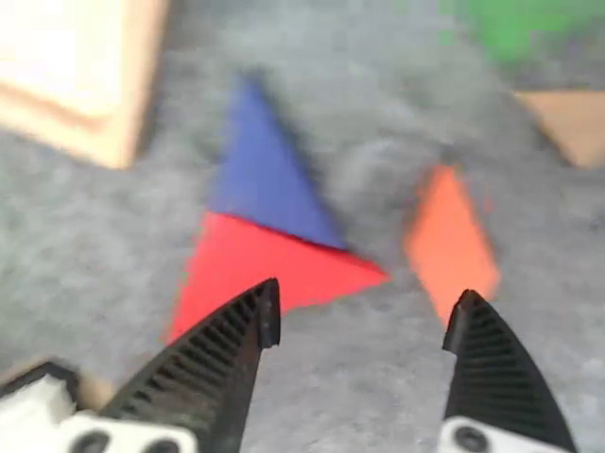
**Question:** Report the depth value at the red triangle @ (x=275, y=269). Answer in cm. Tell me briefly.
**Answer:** Looks like 16.9 cm.

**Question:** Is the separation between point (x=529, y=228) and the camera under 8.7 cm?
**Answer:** no

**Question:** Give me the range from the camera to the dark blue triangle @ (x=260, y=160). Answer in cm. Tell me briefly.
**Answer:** Maybe 15.1 cm.

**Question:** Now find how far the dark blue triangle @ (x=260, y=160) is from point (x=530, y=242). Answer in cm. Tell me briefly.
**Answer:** It's about 10.9 cm.

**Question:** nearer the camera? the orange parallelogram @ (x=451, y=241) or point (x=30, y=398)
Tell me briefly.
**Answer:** The orange parallelogram @ (x=451, y=241) is closer to the camera.

